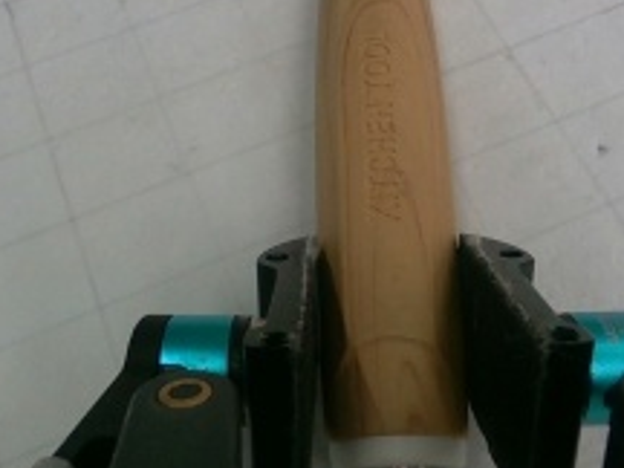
Say the depth of the whisk seen at (391, 212). Round it. 9 cm
Say the depth of the spot at pixel (41, 183). Round it. 13 cm
Say the depth of the spot at pixel (76, 143). Round it. 13 cm
Say the depth of the spot at pixel (377, 431). Round it. 8 cm
